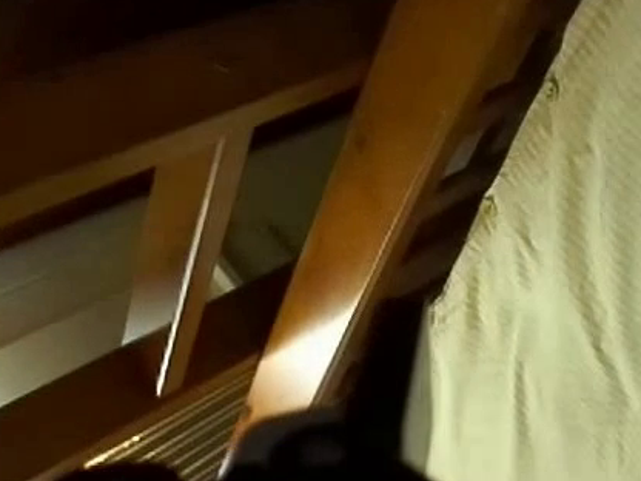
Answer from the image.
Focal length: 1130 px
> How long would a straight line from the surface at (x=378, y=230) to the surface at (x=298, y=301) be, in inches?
It comes to 6.4in.
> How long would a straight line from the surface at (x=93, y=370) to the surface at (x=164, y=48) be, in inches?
It comes to 13.7in.
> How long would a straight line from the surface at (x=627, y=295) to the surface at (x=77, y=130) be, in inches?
It comes to 15.4in.
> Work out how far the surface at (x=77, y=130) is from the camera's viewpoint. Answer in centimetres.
About 59.7cm from the camera.
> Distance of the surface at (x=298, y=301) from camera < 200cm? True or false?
True.
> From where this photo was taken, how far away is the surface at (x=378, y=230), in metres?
0.799m or so.
